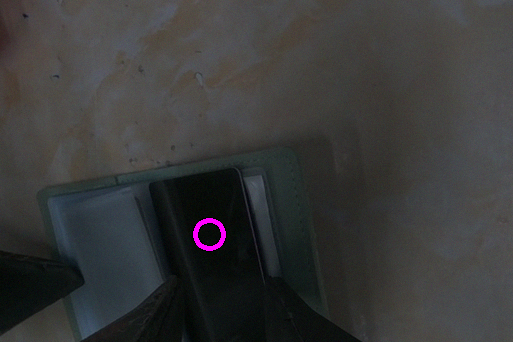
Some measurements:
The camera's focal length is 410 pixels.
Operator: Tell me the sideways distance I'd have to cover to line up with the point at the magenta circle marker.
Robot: left 0.007 m
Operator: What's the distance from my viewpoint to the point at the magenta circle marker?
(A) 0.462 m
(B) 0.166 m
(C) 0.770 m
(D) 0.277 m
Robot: B
